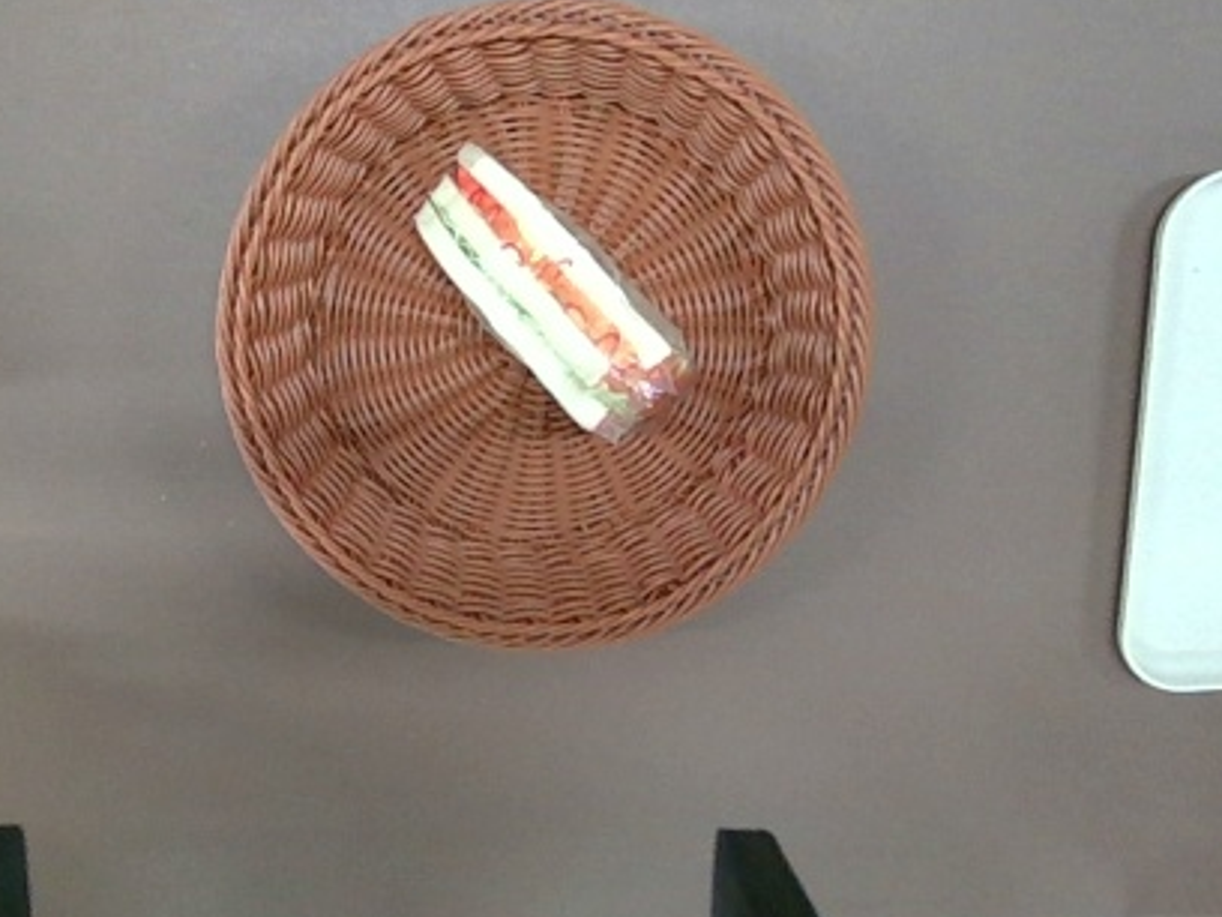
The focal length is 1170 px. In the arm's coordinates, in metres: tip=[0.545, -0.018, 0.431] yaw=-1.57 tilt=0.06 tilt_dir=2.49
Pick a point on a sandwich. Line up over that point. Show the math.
Sandwich: pixel (546, 298)
Where the gripper would land: (466, 400)
Offset right in the picture ≈ 0.035 m
Offset up in the picture ≈ 0.055 m
Picture right, in the arm's axes = (cos(yaw), sin(yaw)) = (cos(-1.57), sin(-1.57)) = (0.001, -1.000)
Picture up, in the arm's axes = (-sin(yaw), cos(yaw)) = (1.000, 0.001)
Move = offset right × picture right + offset up × picture up = 0.035 × (0.001, -1.000) + 0.055 × (1.000, 0.001) = (0.055, -0.035) m
Goal = tip + move = (0.545, -0.018) + (0.055, -0.035) = (0.600, -0.053) m
Length of the move = √(0.055² + (-0.035)²) = 0.065 m
Lined up before the move (within 0.02 m)? 0.065 ≥ 0.02, so no
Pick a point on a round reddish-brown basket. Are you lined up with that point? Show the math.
Round reddish-brown basket: pixel (369, 492)
Where the gripper would land: (466, 400)
Offset right in the picture ≈ -0.049 m
Offset up in the picture ≈ -0.045 m
Picture right, in the arm's axes = (cos(yaw), sin(yaw)) = (cos(-1.57), sin(-1.57)) = (0.001, -1.000)
Picture up, in the arm's axes = (-sin(yaw), cos(yaw)) = (1.000, 0.001)
Move = offset right × picture right + offset up × picture up = -0.049 × (0.001, -1.000) + (-0.045) × (1.000, 0.001) = (-0.045, 0.049) m
Goal = tip + move = (0.545, -0.018) + (-0.045, 0.049) = (0.500, 0.031) m
Length of the move = √((-0.045)² + 0.049²) = 0.067 m
Lined up (within 0.02 m)? 0.067 ≥ 0.02, so no
